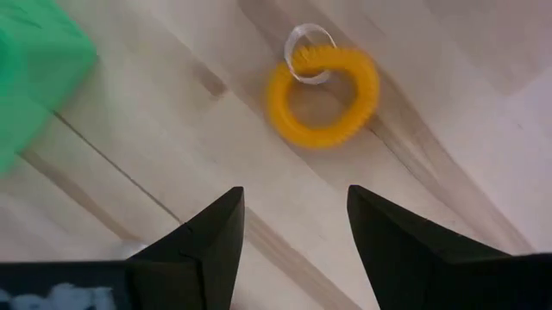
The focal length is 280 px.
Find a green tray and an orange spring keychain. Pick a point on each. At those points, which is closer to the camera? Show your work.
Green tray: at (47, 48), depth ≈ 10.5 cm
Orange spring keychain: at (313, 59), depth ≈ 12.6 cm
Depths: 10.5 < 12.6
Closer: green tray
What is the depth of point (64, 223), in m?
0.192
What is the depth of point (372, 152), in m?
0.144
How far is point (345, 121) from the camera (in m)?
0.135
